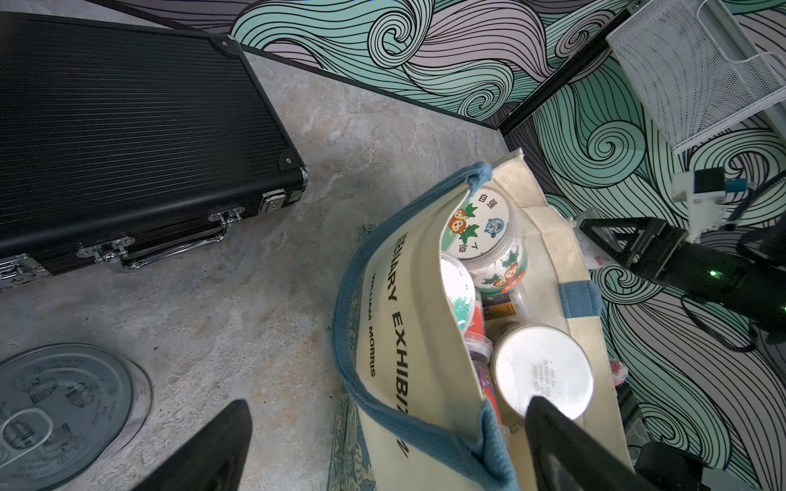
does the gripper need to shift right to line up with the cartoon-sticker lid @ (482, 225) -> Yep.
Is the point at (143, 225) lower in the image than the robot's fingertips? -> Nope.
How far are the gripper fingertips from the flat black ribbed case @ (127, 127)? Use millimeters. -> 321 millimeters.
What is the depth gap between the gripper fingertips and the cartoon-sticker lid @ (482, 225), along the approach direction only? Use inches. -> 7.2 inches.
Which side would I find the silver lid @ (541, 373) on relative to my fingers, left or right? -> Right.
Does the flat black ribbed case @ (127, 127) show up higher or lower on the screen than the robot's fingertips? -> Higher.
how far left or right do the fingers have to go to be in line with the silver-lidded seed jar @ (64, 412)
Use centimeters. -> 18.7 centimeters left.
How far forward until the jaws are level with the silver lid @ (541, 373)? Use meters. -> 0.122 meters.
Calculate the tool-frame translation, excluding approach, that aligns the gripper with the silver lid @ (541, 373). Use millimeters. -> 146 millimeters right, 128 millimeters down.
